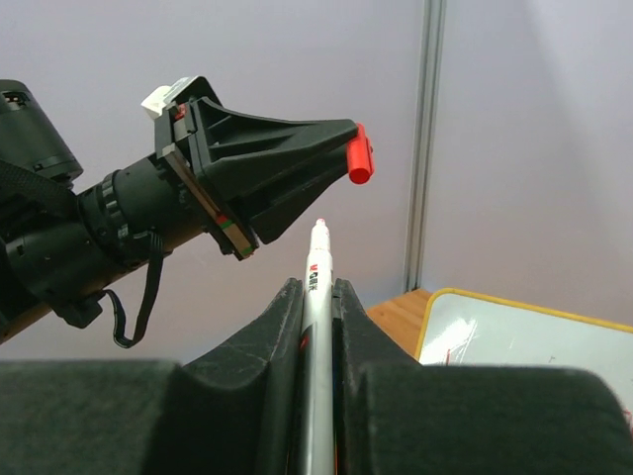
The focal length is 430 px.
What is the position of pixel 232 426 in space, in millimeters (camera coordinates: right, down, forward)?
(-10, 22, 51)

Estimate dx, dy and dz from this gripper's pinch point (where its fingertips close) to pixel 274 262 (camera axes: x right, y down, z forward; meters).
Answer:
(-0.080, 0.029, 0.660)

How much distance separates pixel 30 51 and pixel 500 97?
713mm

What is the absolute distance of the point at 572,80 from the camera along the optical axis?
63.6 centimetres

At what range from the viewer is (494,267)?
831 mm

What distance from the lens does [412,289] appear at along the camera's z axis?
1.02 meters

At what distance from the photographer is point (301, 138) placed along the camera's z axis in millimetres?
226

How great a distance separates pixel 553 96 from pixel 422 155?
0.949 feet

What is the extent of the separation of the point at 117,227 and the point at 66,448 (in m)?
0.23

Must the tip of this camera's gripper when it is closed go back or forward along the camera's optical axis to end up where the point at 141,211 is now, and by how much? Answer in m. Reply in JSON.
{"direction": "forward", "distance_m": 0.091}

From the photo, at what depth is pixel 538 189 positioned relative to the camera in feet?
2.36

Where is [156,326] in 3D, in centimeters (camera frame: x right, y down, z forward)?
(-26.6, 14.8, 72.2)

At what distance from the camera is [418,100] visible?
86.9cm

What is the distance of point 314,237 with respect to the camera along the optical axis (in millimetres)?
169

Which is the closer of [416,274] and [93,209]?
[93,209]

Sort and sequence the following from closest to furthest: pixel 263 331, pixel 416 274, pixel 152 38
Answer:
pixel 263 331
pixel 152 38
pixel 416 274

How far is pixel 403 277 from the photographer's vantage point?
100.8 cm

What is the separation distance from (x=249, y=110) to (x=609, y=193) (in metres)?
0.58

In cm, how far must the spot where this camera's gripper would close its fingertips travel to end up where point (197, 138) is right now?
13.3

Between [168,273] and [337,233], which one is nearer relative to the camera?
[168,273]

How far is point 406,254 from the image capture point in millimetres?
992

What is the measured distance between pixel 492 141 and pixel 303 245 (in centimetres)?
40.9

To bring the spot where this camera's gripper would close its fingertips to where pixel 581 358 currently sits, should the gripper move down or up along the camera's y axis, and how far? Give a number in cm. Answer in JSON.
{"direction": "down", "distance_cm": 10.3}

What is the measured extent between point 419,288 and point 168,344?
57.6 cm

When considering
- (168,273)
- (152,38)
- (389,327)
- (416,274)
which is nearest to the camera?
(152,38)

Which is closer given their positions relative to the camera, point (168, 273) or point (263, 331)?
point (263, 331)

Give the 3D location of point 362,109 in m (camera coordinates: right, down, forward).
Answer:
(0.088, -0.244, 0.804)
